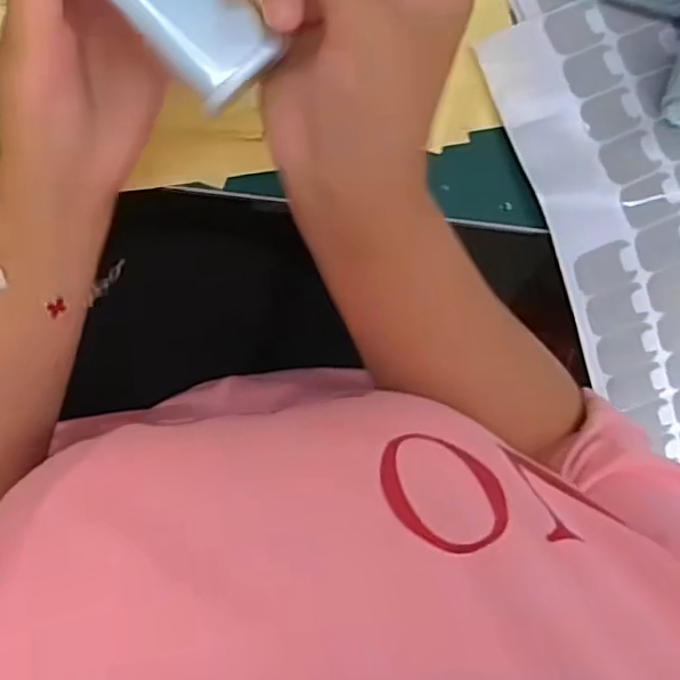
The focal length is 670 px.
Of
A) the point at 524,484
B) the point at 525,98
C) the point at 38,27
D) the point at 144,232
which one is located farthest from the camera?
the point at 144,232

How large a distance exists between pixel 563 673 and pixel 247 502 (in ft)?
0.339

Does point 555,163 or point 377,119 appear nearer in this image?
point 377,119

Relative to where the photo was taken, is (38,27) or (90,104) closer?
(38,27)

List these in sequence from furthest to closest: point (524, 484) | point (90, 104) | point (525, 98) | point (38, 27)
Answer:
point (525, 98) > point (524, 484) > point (90, 104) > point (38, 27)

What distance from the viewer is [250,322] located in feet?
1.465

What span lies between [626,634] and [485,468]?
2.35 inches

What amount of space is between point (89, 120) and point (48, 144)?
0.019 meters

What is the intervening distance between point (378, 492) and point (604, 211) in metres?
0.228

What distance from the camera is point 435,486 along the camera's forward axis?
25.7 centimetres

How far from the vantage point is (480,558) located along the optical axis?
241 millimetres

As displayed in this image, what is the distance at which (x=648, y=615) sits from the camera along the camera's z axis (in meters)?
0.228

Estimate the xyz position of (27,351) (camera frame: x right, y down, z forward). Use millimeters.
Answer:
(-133, 5, 274)

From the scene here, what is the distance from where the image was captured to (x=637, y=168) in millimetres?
397

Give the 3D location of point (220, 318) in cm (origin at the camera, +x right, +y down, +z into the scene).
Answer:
(-8.1, -1.7, 44.5)

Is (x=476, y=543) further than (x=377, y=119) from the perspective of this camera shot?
Yes

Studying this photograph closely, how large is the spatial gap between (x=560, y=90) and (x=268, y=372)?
0.241m

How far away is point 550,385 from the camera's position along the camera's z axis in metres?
0.349

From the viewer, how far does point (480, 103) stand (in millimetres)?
373

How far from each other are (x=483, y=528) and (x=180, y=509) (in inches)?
3.99

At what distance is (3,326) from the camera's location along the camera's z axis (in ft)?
0.869

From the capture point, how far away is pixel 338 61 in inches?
7.91

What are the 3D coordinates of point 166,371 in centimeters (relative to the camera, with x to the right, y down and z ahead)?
(-11.7, 1.8, 44.4)
